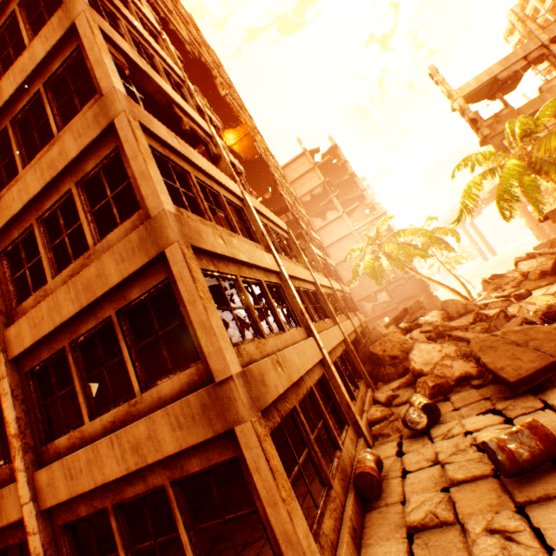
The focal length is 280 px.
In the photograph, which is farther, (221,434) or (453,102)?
(453,102)

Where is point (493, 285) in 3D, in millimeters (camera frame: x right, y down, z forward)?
(18856, 645, 24281)

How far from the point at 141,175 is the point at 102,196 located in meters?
3.15

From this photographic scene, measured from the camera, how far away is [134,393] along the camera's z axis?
194 inches

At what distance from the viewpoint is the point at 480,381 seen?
858 cm

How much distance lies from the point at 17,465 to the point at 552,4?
8379 cm

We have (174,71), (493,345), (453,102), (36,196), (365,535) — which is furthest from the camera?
(453,102)

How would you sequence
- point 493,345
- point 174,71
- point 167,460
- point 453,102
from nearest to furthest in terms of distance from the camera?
point 167,460, point 493,345, point 174,71, point 453,102

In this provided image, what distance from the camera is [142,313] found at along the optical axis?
771cm

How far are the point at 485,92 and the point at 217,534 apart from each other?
26306 mm

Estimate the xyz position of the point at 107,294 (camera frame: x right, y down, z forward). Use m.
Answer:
(-3.19, 0.30, 5.20)

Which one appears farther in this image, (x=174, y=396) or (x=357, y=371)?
(x=357, y=371)

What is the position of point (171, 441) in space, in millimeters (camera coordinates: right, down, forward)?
(-1660, 2554, 4336)

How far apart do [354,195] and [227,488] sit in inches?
1762

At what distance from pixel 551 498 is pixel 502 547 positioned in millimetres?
1129

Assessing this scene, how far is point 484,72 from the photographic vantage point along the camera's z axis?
55.4ft

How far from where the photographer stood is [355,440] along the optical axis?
25.0 ft

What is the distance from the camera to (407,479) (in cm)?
580

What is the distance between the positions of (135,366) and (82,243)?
19.0 ft

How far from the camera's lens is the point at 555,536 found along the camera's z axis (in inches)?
135

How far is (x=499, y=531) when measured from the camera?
3732 millimetres

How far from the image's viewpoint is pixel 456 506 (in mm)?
4504

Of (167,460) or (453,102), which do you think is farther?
(453,102)
